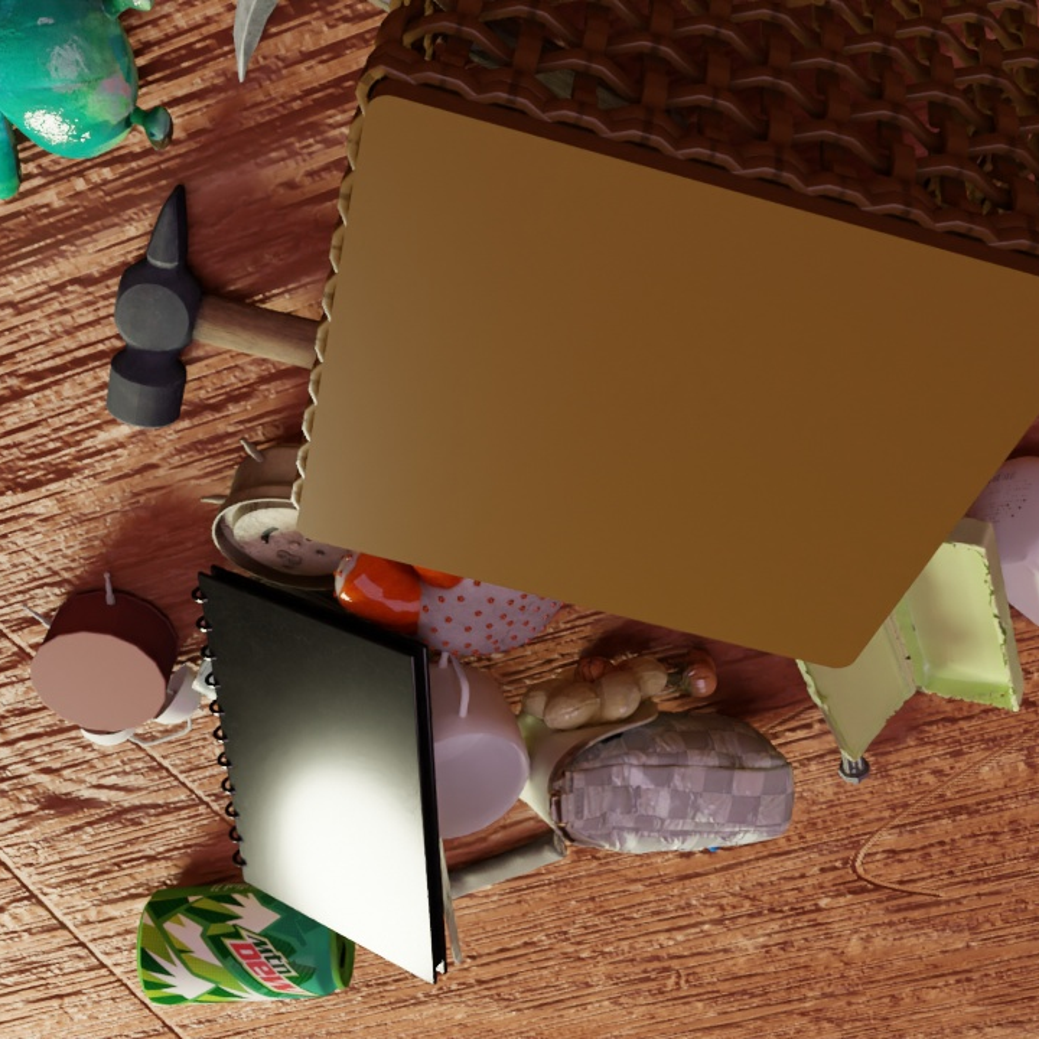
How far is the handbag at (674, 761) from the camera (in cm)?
83.6
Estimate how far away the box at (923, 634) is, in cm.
77.7
